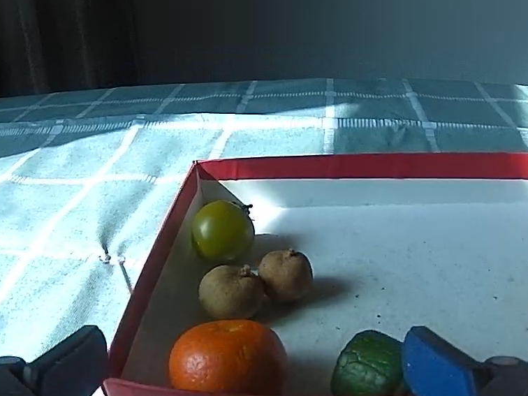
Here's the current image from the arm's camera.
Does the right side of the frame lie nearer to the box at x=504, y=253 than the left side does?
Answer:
yes
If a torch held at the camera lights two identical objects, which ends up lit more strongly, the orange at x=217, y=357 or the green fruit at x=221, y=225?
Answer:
the orange
